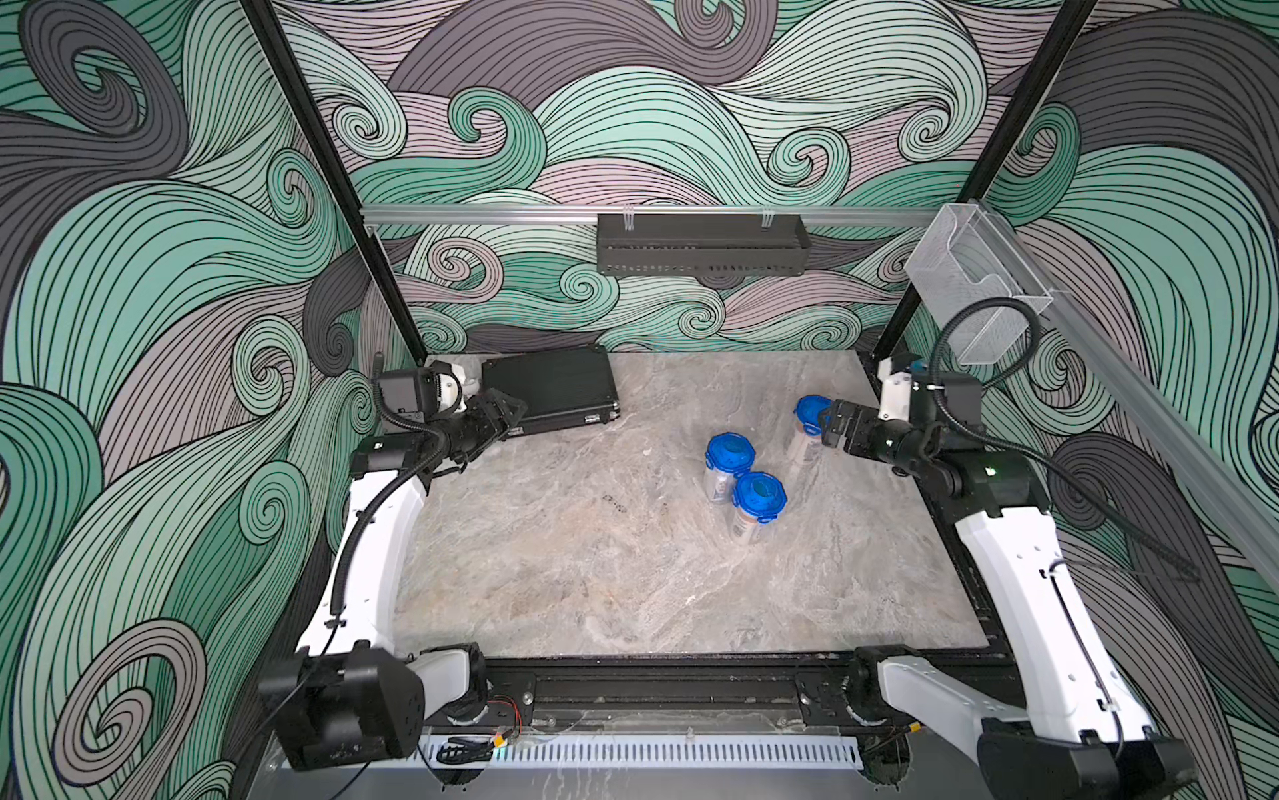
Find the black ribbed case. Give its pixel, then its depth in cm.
(567, 387), 113.4 cm
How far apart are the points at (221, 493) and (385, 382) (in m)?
0.332
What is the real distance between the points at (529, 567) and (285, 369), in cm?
53.1
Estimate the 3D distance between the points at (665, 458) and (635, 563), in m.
0.237
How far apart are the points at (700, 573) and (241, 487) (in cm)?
74.2
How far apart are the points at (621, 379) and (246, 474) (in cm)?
73.6
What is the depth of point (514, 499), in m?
0.980
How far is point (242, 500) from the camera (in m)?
0.710
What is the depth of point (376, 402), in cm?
57.2
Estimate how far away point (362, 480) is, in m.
0.505
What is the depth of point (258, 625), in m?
0.736
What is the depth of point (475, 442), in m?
0.681
